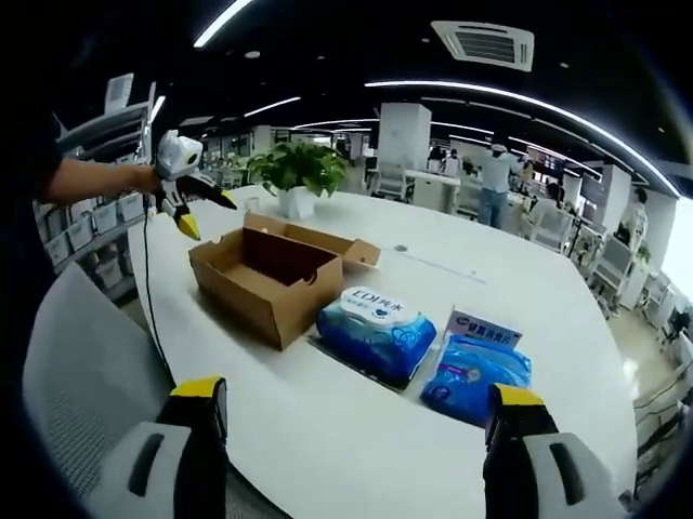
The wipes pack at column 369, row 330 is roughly 14.3 centimetres across.
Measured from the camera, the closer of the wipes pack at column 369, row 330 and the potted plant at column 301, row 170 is the wipes pack.
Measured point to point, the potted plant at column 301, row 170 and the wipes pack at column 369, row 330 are 66.2 centimetres apart.
